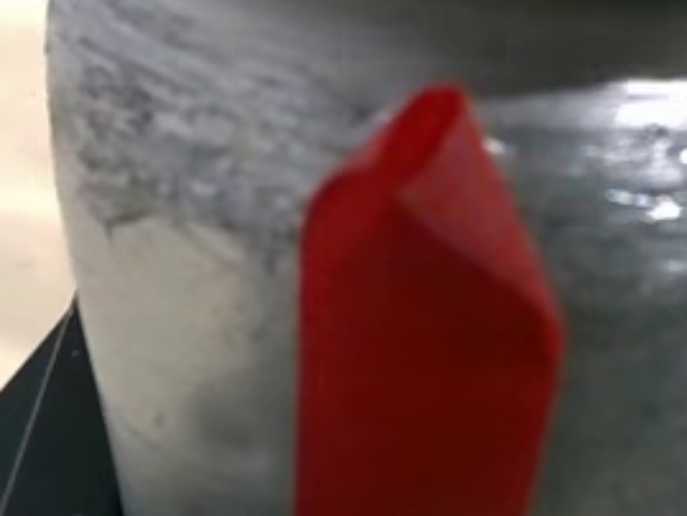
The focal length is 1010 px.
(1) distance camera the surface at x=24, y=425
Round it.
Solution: I'd estimate 7 centimeters.
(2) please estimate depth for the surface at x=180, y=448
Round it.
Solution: 6 centimeters.
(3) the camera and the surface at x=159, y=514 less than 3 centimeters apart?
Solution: nope
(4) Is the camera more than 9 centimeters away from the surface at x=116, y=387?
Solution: nope
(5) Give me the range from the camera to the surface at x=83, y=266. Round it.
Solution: Maybe 6 centimeters.
